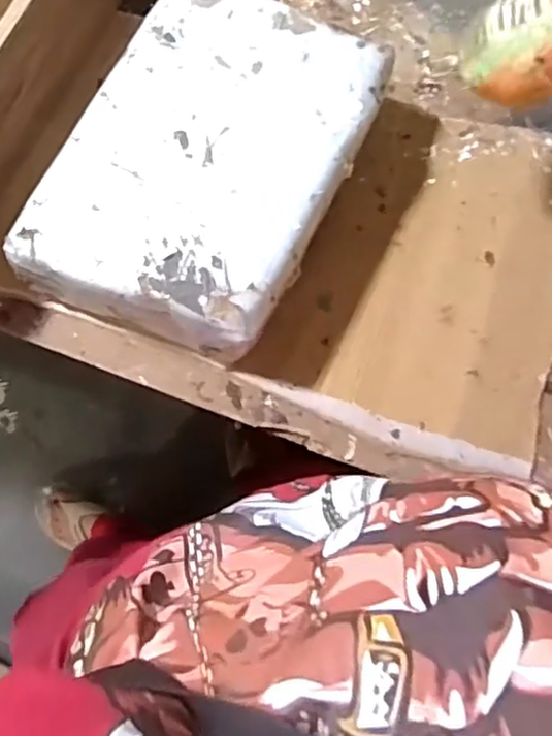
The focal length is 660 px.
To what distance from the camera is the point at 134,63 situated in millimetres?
479

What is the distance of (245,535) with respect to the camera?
324 millimetres

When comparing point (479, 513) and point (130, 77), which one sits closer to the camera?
point (479, 513)

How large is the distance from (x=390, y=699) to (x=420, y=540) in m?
0.052

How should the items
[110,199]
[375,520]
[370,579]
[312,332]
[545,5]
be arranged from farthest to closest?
[312,332] > [110,199] > [545,5] > [375,520] > [370,579]

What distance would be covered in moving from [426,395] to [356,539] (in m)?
0.332

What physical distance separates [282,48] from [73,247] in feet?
0.742

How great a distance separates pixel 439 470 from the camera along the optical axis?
1.865 feet

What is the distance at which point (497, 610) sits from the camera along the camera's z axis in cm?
22.1

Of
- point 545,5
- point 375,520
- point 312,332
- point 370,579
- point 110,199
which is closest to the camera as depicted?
point 370,579

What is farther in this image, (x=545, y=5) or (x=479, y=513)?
(x=545, y=5)

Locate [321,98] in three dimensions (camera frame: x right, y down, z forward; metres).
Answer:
(0.033, -0.208, 0.493)

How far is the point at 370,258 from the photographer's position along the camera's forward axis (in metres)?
0.588

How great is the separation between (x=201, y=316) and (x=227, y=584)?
0.713 feet

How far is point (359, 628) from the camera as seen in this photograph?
226 mm

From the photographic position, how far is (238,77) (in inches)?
19.03

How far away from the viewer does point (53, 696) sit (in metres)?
0.229

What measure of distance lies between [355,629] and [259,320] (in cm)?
27.4

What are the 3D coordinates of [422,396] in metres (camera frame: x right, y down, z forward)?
(0.114, 0.018, 0.579)

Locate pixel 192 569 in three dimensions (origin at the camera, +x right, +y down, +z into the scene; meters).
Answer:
(-0.041, 0.089, 0.316)

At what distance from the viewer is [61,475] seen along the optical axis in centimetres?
129.4

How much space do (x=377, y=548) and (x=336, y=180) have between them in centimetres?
31.7
